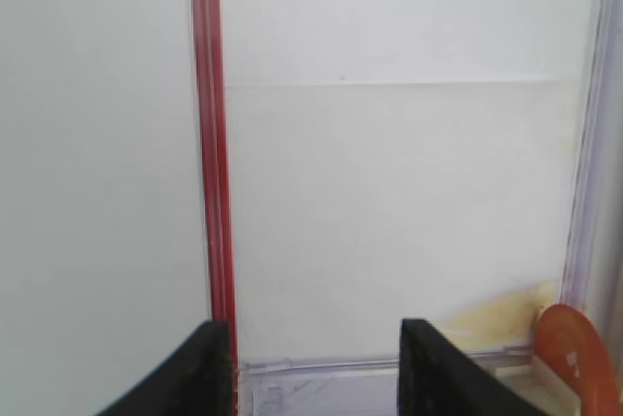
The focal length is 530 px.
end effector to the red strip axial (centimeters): 11.7
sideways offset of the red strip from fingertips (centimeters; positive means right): -4.0
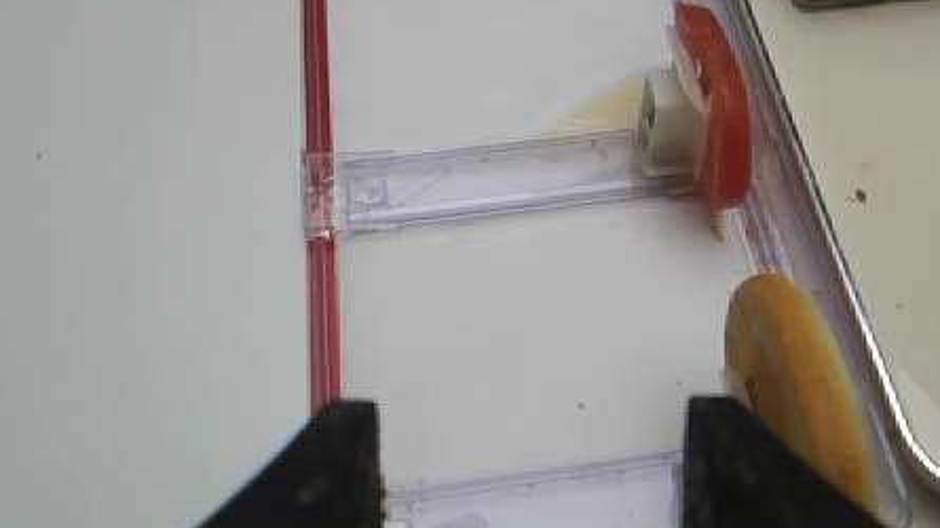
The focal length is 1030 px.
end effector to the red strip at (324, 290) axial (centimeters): 24.8
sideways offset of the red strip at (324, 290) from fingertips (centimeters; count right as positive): -7.3
